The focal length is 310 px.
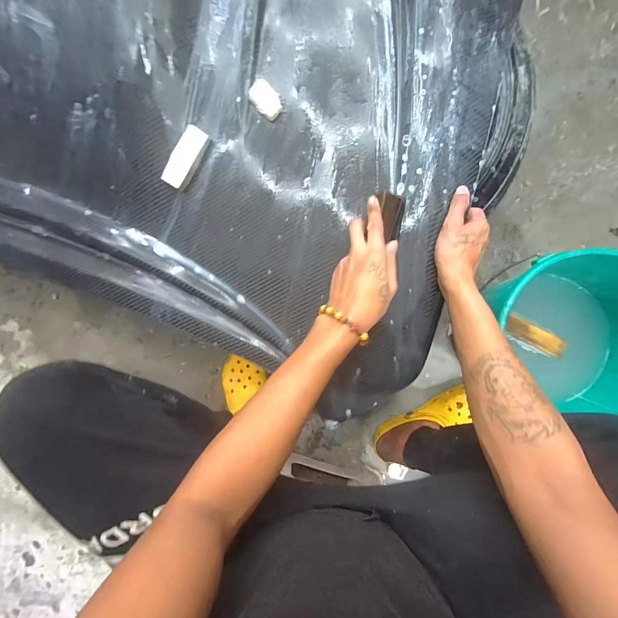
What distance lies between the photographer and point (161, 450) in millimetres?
398

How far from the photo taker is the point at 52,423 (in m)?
0.32

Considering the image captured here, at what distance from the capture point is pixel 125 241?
0.49m

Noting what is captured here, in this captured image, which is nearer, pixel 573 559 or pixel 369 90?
pixel 573 559

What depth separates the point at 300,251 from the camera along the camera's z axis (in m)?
0.46

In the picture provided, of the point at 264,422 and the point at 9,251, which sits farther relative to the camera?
the point at 9,251

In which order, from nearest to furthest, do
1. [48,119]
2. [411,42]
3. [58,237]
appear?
[411,42] < [48,119] < [58,237]

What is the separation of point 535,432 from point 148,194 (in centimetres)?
58.0

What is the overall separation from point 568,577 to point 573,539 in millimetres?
26

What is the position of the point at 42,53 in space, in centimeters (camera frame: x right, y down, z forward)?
(-39.3, -37.6, 45.8)

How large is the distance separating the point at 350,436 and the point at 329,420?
28.0 centimetres

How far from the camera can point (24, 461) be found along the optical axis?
0.31 meters

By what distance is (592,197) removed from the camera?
69.9 centimetres

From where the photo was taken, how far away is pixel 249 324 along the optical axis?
486 mm

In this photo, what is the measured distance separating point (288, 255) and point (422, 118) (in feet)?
0.86

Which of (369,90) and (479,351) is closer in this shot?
(479,351)

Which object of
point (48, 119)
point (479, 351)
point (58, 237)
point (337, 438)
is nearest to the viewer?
point (479, 351)

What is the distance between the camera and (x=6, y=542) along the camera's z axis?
77.1 cm

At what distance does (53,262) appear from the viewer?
20.81 inches

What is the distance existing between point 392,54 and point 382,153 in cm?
13.1

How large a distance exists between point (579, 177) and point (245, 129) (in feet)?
2.48

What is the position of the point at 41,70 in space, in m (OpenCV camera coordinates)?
(-0.400, -0.355, 0.464)

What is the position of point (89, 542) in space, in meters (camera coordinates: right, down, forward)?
(-0.232, 0.248, 0.330)
